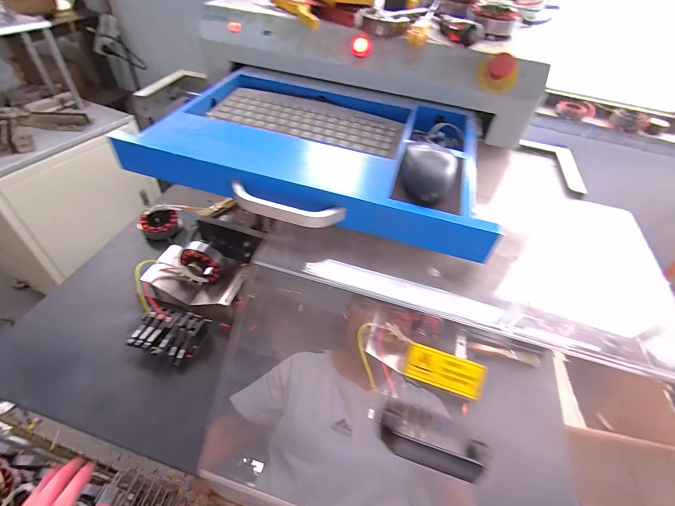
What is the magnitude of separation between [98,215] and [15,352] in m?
0.950

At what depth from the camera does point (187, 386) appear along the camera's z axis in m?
0.617

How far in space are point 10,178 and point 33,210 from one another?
13.9cm

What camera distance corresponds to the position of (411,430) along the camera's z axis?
20.64 inches

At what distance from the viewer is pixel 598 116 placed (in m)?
1.095

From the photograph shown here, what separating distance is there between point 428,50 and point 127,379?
2.438 feet

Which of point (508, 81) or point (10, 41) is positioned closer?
point (508, 81)

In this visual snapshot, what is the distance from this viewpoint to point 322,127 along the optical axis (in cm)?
51.5

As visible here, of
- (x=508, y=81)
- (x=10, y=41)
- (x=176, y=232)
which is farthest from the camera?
(x=10, y=41)

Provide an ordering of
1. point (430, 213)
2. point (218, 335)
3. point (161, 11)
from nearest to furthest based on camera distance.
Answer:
point (430, 213)
point (218, 335)
point (161, 11)

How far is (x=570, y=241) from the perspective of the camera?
51.8cm

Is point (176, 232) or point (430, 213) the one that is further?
point (176, 232)

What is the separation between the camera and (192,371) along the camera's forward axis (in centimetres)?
61.7

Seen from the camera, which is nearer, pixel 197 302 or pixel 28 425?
pixel 197 302

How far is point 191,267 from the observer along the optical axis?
0.643m

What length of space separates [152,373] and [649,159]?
151.5 cm

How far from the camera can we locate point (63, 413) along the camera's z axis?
537 mm

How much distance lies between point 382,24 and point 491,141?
10.35 inches

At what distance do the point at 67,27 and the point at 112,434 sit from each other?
5.498 feet

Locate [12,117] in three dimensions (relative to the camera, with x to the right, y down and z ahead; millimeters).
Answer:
(-1118, -468, 1159)

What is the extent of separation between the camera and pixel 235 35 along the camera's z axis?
0.590 m

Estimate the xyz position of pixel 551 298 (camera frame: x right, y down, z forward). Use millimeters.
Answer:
(349, 73, 549)

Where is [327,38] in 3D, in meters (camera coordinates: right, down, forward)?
(-0.016, -0.355, 0.558)
